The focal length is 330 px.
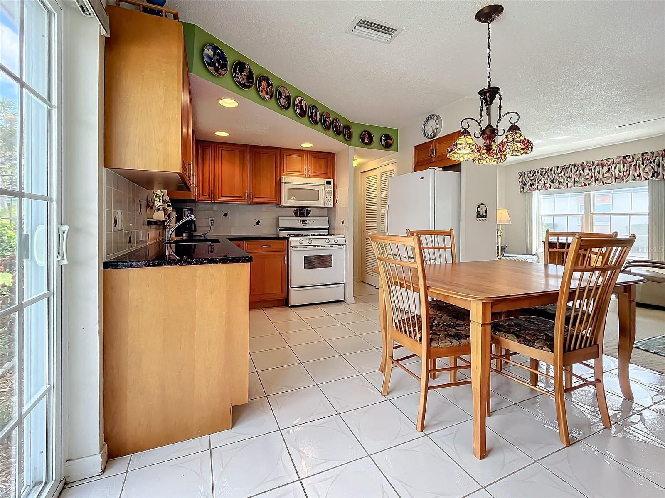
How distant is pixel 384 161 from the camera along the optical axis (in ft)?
15.6

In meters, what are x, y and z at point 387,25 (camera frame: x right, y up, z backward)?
(0.36, 1.49, -2.17)

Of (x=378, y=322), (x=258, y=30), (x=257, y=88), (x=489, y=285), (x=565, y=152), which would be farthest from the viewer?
(x=565, y=152)

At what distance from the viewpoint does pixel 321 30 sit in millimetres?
2221

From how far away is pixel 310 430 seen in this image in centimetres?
163

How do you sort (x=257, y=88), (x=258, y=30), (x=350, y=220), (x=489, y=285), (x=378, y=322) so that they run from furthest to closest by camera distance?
(x=350, y=220) > (x=378, y=322) > (x=257, y=88) > (x=258, y=30) > (x=489, y=285)

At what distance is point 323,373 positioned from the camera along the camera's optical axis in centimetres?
225

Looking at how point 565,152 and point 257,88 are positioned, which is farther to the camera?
point 565,152

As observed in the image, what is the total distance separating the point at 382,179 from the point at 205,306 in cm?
390

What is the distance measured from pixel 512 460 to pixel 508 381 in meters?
0.84

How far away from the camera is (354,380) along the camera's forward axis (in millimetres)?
2145

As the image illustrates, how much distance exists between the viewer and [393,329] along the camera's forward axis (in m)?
1.94

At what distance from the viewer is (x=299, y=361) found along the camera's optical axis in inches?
96.3

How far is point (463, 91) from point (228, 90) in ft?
7.24

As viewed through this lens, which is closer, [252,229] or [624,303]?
[624,303]

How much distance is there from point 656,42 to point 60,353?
13.3 ft

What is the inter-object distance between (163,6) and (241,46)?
26.8 inches

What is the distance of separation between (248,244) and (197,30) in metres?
2.31

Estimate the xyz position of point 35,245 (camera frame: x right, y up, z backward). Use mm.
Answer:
(-993, 10, -1090)

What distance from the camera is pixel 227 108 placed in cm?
281

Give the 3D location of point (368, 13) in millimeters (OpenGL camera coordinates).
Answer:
(225, 1480, -2041)

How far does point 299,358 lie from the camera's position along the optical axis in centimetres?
251

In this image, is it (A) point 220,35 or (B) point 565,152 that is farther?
(B) point 565,152
